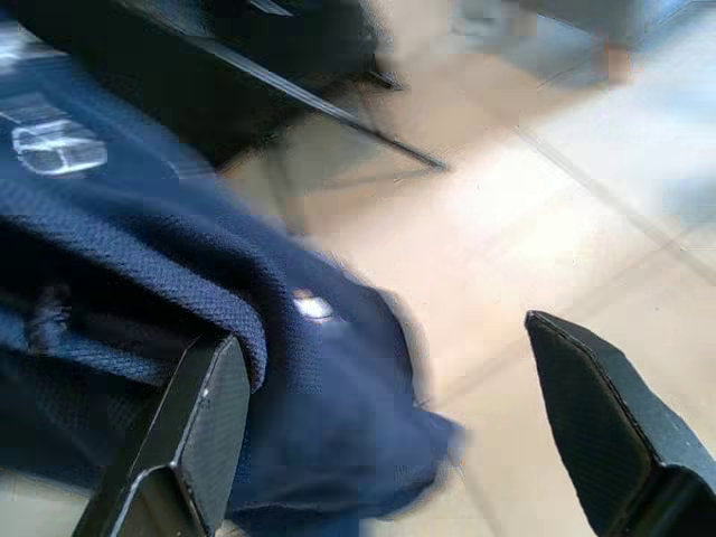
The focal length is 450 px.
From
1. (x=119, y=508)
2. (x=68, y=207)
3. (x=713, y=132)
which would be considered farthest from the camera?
(x=713, y=132)

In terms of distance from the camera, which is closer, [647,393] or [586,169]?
[647,393]

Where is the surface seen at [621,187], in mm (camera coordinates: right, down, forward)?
(533, -147, 906)

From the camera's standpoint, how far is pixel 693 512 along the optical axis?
65 mm

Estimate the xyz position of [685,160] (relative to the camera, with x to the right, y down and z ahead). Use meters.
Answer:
(0.642, -0.195, 0.879)

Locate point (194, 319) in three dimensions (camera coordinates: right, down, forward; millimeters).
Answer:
(-34, 12, 95)

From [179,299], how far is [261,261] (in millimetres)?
25

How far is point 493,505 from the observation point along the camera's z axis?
2.420ft

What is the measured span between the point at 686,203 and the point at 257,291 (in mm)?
989

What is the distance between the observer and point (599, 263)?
86.0cm

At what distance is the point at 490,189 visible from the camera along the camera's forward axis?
1026 mm

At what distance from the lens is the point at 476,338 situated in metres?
0.88

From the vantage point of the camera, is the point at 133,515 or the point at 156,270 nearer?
the point at 133,515

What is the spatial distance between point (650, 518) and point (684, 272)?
35.90 inches

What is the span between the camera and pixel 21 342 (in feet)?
0.30

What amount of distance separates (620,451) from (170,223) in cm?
9.6

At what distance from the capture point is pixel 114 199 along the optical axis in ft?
0.31

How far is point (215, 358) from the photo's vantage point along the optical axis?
84 mm

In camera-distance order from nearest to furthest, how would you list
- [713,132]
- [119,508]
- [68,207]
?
[119,508]
[68,207]
[713,132]

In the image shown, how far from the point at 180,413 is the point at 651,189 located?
3.359 ft

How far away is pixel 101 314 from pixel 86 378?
0.01 meters

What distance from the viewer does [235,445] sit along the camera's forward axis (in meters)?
0.09

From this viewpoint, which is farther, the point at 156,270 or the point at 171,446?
the point at 156,270
